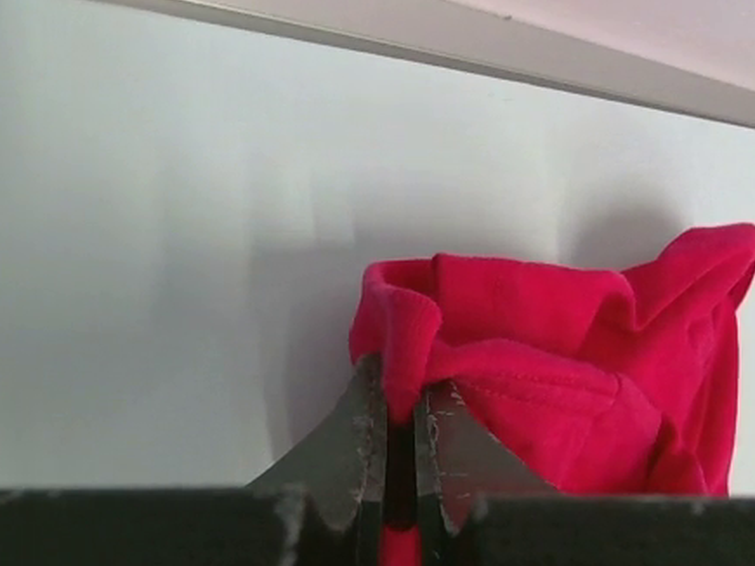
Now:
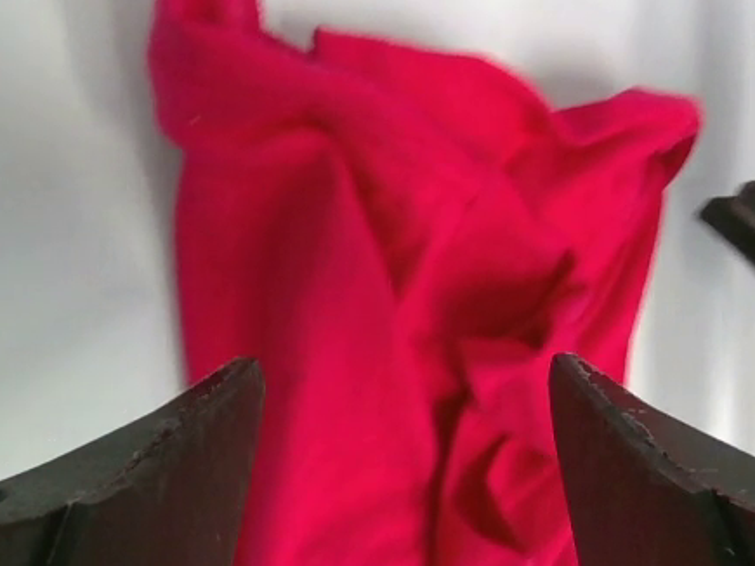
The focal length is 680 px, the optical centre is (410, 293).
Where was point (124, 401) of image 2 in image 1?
out of view
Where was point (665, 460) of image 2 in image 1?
on the gripper
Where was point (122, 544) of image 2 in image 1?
on the gripper
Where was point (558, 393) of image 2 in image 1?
on the gripper
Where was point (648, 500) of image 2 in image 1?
on the gripper
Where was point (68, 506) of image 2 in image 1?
on the gripper
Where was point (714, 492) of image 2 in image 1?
on the gripper
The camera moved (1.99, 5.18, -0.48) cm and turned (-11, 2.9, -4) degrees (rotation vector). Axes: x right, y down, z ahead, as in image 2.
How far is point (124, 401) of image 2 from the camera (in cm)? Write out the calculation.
In image 1: out of view, so can't triangulate
Depth by eye ≈ 16.2 cm
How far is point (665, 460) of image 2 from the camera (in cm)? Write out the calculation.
In image 1: it moves with the camera, so can't triangulate
Depth by eye ≈ 8.8 cm
